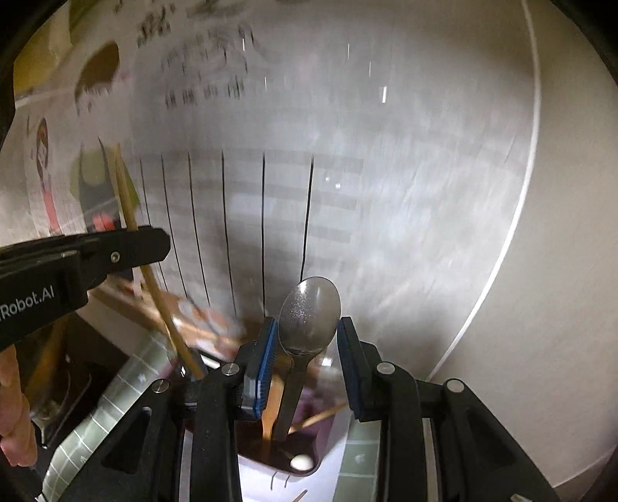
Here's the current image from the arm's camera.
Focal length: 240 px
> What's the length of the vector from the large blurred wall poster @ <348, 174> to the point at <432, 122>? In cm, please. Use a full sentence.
The direct distance between the large blurred wall poster @ <348, 174> and the point at <432, 122> works out to 7.9 cm.
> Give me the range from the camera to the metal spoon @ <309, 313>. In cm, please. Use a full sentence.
The metal spoon @ <309, 313> is at a depth of 12.4 cm.
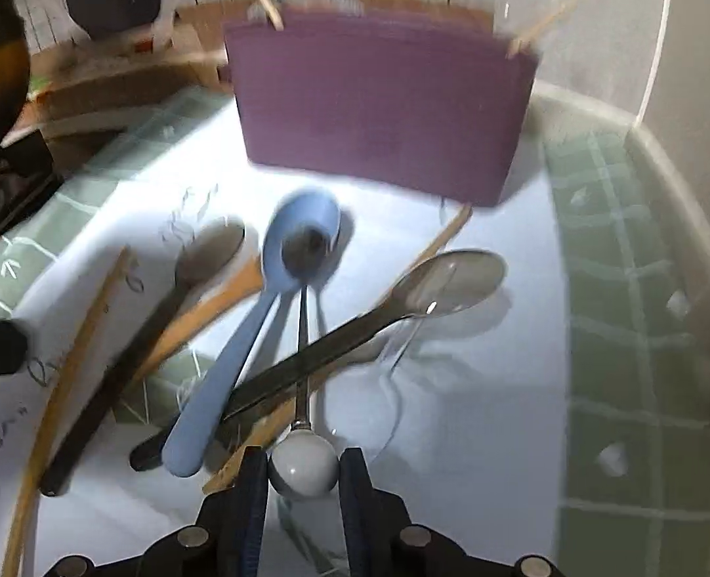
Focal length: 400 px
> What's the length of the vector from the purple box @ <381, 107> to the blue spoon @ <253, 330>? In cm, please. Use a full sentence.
The direct distance between the purple box @ <381, 107> and the blue spoon @ <253, 330> works out to 14.5 cm.
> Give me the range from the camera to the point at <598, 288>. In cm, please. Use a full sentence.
The point at <598, 288> is at a depth of 20.0 cm.
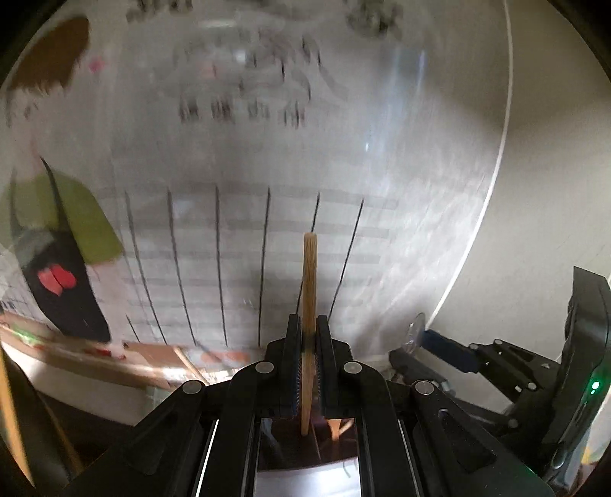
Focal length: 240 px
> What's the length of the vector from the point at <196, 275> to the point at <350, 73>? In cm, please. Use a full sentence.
The direct distance between the point at <196, 275> and the point at <350, 73> works out to 21.7 cm.
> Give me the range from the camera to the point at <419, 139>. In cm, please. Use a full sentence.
The point at <419, 139> is at a depth of 17.6 cm.
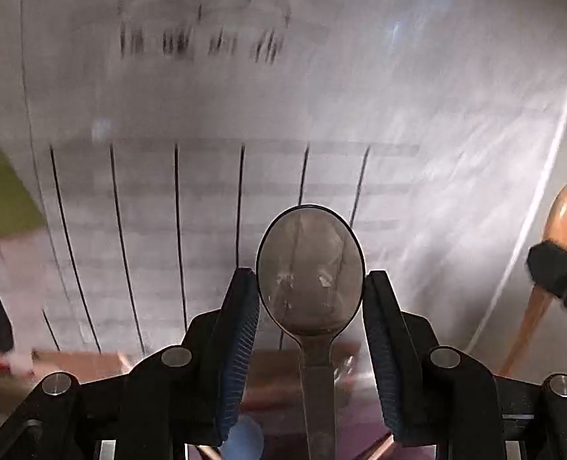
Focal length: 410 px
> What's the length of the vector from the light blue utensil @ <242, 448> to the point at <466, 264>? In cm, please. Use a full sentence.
The direct distance between the light blue utensil @ <242, 448> and the point at <466, 264> works out to 24.7 cm.
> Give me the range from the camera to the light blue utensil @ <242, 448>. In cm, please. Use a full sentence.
The light blue utensil @ <242, 448> is at a depth of 27.7 cm.
